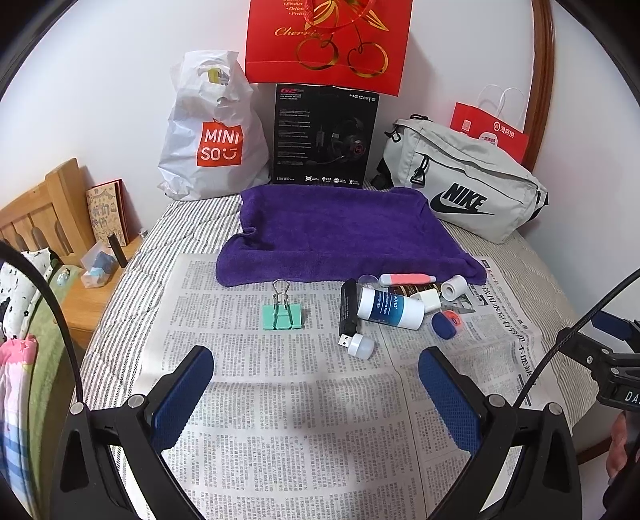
The depth of the spot at pixel x=479, y=361 is 23.8 centimeters.
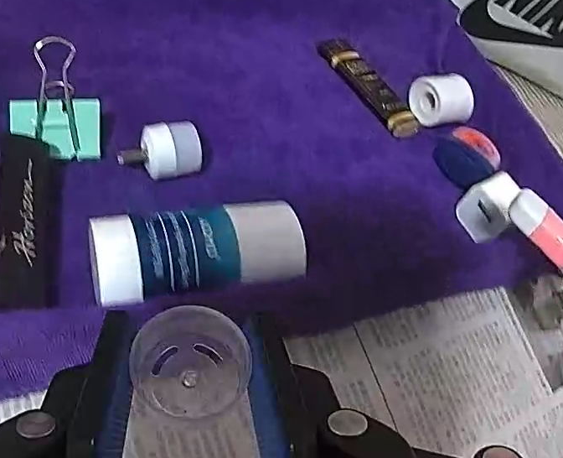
The depth of the spot at pixel x=129, y=226 is 16.8 centimeters.
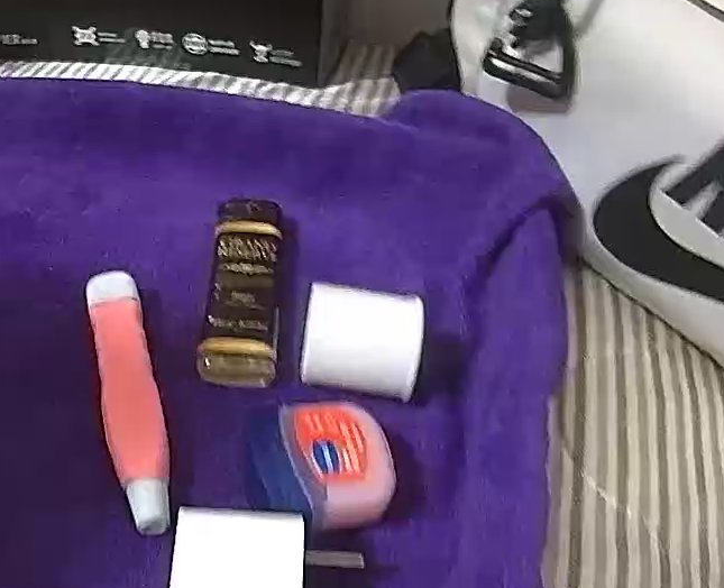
The depth of the spot at pixel x=47, y=281 is 22.3 centimeters.
